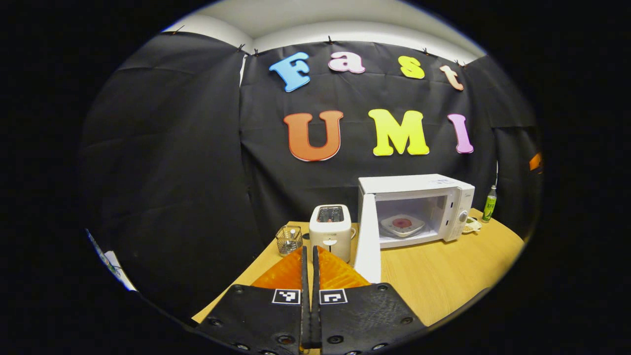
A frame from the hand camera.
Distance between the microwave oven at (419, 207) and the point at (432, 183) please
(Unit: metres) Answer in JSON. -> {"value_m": 0.193}
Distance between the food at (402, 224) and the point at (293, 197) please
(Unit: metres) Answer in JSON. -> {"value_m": 0.560}
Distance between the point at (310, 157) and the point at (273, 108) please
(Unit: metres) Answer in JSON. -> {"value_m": 0.390}
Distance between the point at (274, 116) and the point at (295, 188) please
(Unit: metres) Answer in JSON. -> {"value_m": 0.470}
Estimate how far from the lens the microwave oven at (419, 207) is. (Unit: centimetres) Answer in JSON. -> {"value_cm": 58.2}
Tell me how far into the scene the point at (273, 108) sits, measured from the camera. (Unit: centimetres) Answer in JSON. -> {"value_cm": 78.7}
